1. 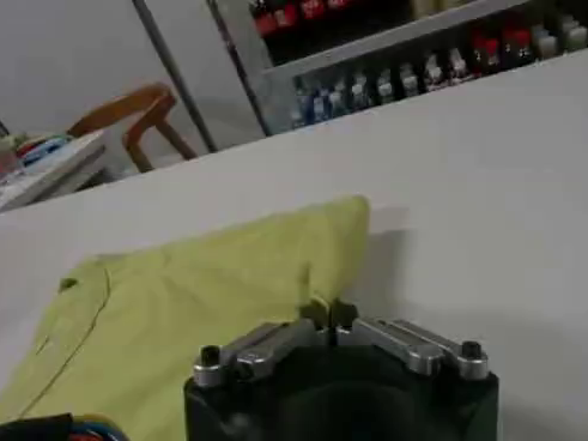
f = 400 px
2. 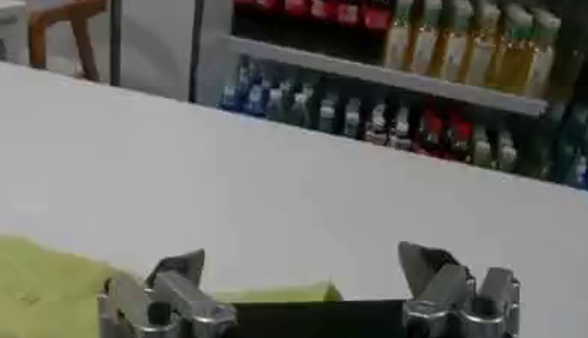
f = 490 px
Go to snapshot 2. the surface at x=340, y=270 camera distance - 38.8 centimeters
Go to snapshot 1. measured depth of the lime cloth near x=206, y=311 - 27.3 centimeters
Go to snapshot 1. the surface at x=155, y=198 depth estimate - 50.9 centimeters
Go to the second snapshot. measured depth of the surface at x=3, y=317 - 29.3 centimeters
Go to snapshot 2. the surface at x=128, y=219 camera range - 40.6 centimeters
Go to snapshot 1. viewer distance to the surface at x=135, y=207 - 51.1 centimeters
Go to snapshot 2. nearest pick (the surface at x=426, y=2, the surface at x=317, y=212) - The surface at x=317, y=212
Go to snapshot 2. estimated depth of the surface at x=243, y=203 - 45.6 centimeters
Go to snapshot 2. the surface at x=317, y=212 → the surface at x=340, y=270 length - 8.5 centimeters
